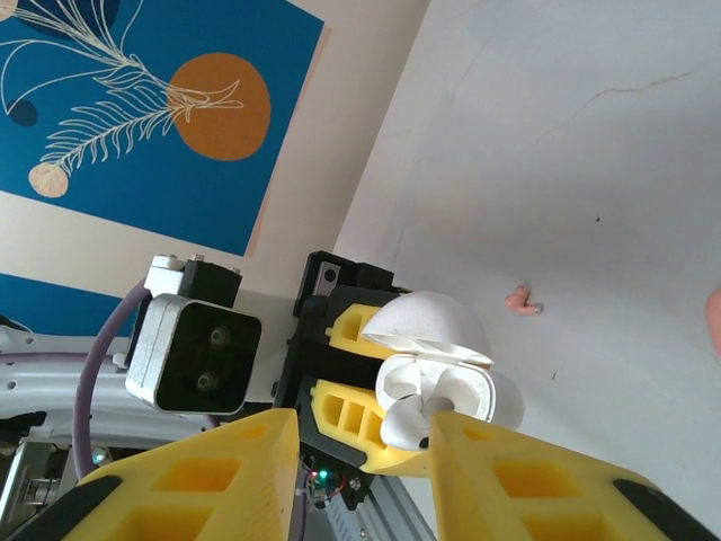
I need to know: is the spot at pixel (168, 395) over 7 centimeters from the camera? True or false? True.
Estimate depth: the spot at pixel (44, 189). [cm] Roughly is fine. That's 64 centimeters.
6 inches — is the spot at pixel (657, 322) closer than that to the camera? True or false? False.
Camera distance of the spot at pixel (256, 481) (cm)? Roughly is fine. It's roughly 6 centimeters from the lens.
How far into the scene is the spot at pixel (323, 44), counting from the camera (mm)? Around 720 millimeters.
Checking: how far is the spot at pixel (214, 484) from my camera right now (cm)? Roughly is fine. Its depth is about 7 centimeters.
